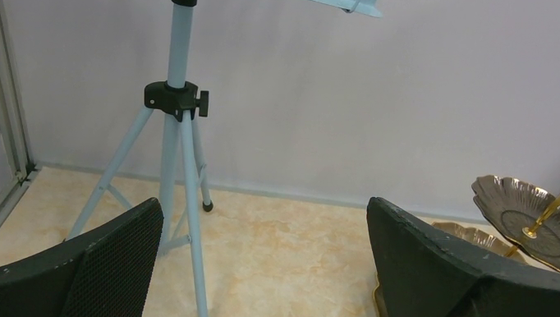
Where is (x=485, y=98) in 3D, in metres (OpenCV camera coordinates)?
(0.397, -0.115, 0.701)

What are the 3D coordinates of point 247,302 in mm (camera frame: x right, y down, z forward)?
(-50, 220, 538)

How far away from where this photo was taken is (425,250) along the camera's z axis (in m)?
0.097

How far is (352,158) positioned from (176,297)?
0.440 metres

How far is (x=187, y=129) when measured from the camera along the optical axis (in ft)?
1.255

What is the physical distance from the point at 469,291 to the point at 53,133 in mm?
738

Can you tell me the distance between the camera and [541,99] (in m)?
0.712

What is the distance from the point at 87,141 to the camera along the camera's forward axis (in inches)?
26.06

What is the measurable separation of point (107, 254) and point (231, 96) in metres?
0.573

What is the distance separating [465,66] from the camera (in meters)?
0.656

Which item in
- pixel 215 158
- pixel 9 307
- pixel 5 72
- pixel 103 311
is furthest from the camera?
pixel 215 158

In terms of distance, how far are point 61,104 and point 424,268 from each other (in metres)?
0.686

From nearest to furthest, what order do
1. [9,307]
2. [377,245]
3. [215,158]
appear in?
1. [9,307]
2. [377,245]
3. [215,158]

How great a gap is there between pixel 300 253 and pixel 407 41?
16.39 inches

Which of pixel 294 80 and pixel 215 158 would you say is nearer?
pixel 294 80

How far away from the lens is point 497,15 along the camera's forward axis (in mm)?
606

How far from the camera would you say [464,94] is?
0.690 meters

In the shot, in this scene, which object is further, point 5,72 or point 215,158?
point 215,158

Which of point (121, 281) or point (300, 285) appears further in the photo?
point (300, 285)

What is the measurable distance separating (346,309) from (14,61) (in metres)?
0.678

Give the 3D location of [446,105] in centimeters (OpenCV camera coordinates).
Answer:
(32.2, -10.3, 70.1)

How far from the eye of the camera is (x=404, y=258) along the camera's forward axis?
11.0 cm

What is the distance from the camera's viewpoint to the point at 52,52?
1.849ft
